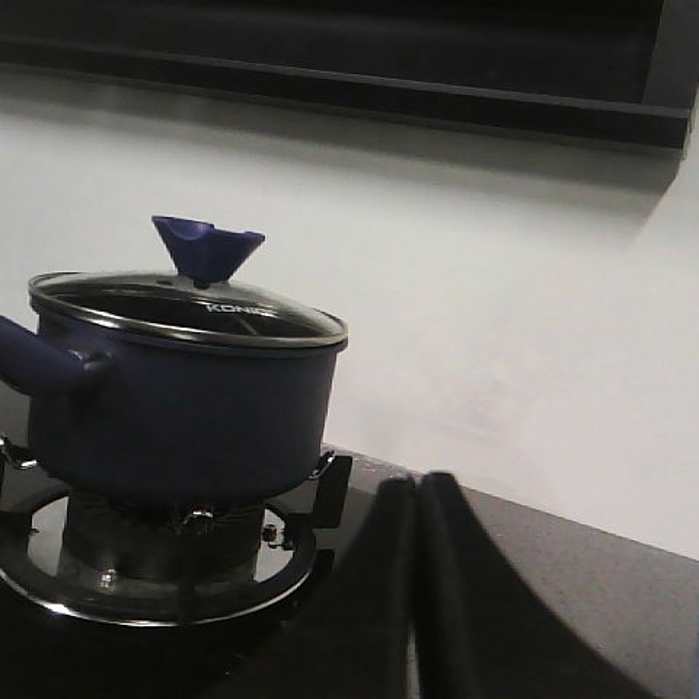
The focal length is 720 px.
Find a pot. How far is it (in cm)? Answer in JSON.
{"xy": [178, 386], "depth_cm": 33.4}
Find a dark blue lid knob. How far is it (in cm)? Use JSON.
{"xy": [207, 254], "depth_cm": 38.2}
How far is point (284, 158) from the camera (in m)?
0.66
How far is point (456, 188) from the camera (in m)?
0.61
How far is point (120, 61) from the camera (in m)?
0.67
